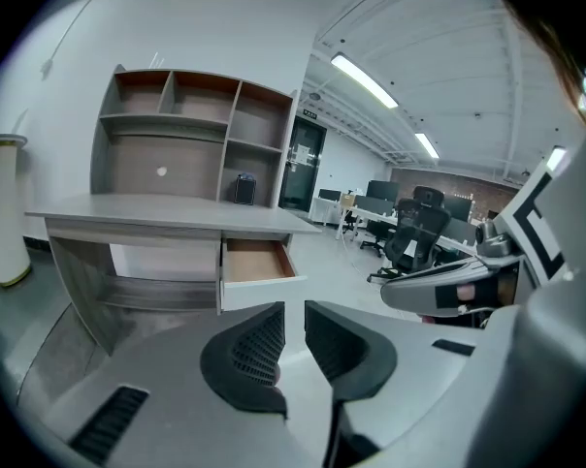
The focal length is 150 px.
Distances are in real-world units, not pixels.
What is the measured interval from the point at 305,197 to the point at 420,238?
2981 millimetres

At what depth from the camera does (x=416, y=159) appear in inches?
135.23

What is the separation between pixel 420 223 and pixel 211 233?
1.588m

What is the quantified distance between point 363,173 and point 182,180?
4.698 m

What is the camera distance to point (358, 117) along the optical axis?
2.444 m

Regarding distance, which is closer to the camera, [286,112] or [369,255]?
[286,112]

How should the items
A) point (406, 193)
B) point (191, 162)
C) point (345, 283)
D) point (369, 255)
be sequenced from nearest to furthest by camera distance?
point (191, 162), point (345, 283), point (369, 255), point (406, 193)

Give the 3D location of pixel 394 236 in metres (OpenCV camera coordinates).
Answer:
(1.054, 0.032, 1.347)

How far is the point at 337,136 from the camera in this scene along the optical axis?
3373 millimetres

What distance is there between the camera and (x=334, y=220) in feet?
13.399

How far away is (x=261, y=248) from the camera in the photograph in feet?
1.609

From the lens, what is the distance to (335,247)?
2.519 m

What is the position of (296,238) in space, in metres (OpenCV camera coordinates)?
(0.059, 0.086, 2.576)

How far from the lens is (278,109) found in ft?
2.043

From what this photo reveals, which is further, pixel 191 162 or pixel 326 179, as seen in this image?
pixel 326 179

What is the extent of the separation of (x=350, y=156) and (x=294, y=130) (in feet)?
5.783

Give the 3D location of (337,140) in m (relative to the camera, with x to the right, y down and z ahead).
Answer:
(1.176, -2.511, 3.417)

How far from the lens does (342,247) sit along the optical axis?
260.3 cm

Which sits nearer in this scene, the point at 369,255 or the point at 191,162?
the point at 191,162

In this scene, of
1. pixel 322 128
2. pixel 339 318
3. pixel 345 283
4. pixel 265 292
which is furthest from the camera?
pixel 322 128

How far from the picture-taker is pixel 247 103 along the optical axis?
1.819ft

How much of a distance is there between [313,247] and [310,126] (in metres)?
3.010

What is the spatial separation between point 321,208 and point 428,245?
9.654 ft
